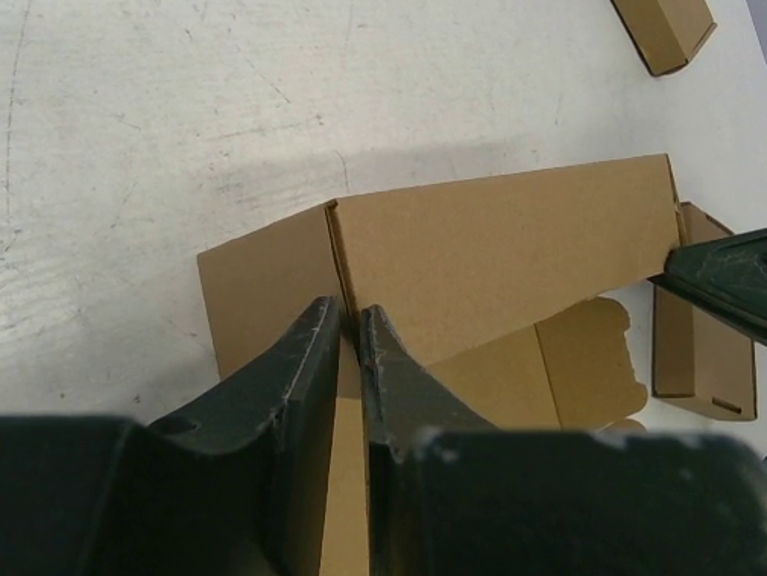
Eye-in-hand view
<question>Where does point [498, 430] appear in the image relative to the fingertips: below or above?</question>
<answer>below</answer>
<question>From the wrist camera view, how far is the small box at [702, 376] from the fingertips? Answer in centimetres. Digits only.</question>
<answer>31.0</answer>
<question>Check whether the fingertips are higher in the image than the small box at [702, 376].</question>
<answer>yes</answer>
